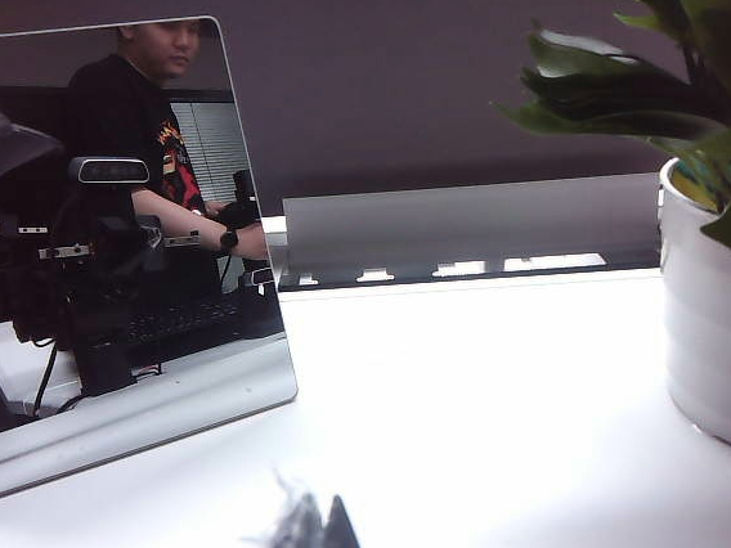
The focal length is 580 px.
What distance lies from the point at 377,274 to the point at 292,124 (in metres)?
0.164

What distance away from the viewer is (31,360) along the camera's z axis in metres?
0.303

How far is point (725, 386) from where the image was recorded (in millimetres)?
292

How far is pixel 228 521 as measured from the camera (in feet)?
0.940

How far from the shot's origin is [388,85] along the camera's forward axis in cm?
53.8

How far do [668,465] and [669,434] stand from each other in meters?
0.025

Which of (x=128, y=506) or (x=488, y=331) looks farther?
(x=488, y=331)

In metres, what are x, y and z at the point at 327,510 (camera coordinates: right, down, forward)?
(-0.019, 0.117, 0.288)

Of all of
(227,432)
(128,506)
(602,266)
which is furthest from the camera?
(602,266)

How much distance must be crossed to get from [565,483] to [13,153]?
309mm

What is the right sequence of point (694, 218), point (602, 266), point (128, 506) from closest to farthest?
1. point (694, 218)
2. point (128, 506)
3. point (602, 266)

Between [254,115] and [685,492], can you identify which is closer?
[685,492]

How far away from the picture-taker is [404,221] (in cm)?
58.1

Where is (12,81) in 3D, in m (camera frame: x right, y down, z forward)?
(-0.160, -0.087, 0.271)

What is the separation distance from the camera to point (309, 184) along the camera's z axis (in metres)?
0.577

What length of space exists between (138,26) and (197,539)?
0.820 feet

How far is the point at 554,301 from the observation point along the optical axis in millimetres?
460

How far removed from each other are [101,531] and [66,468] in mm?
53

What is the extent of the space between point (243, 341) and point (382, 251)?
269 mm

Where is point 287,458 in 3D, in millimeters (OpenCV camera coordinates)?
(-43, 102, 323)

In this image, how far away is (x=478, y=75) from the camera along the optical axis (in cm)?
53.7

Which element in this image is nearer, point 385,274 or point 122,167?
point 122,167

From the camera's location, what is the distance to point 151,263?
0.314m
